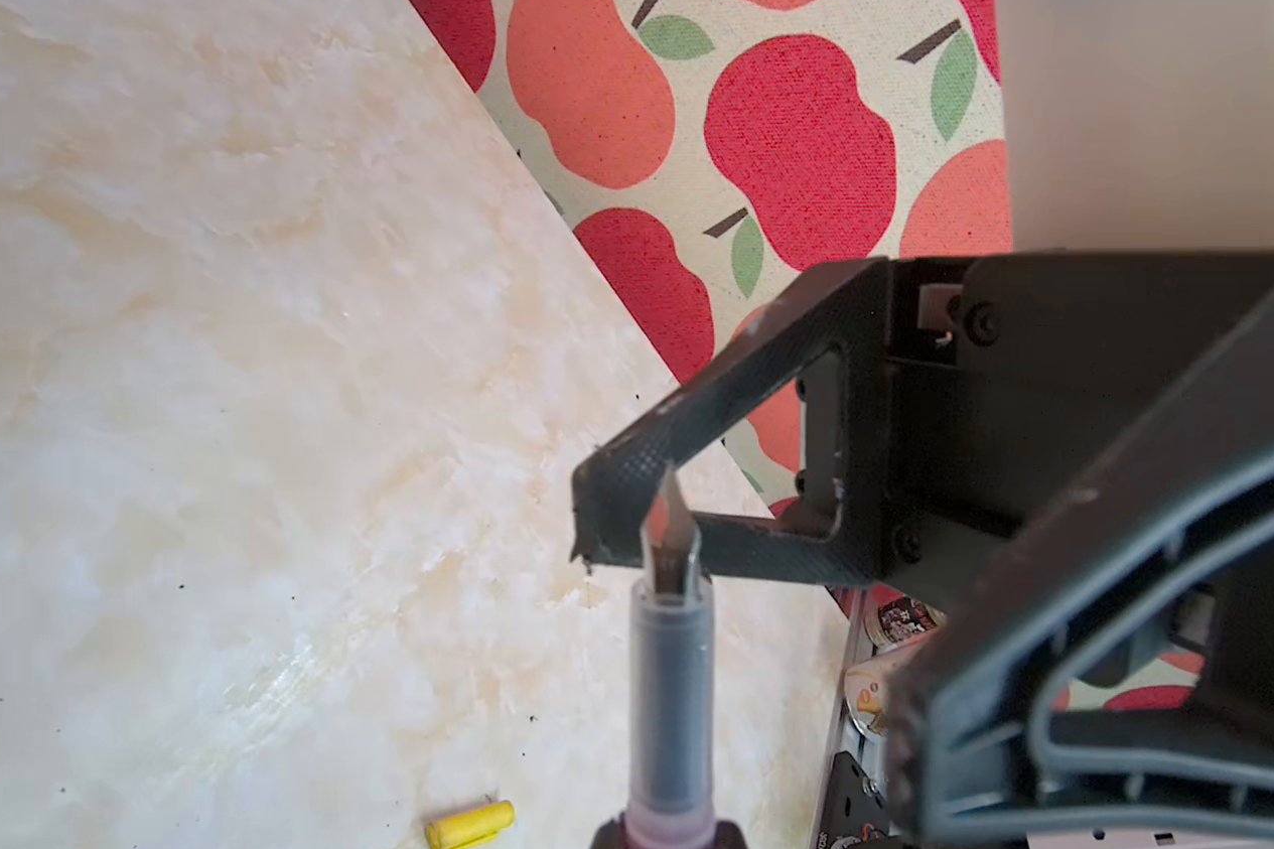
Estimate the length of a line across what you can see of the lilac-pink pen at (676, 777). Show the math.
Real size ≈ 1.0 cm
Endpoints: (630, 777), (711, 777)
Size in the image = 711 - 630 = 81 px
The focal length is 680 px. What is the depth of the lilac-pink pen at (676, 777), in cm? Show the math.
Depth = focal length * real size / size in the image = 680 * 1.0 / 81 = 8.4 cm
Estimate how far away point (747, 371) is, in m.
0.12
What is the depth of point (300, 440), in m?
0.33
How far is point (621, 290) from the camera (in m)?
0.69
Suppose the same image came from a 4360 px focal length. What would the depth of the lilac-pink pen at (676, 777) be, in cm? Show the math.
Depth = focal length * real size / size in the image = 4360 * 1.0 / 81 = 53.8 cm
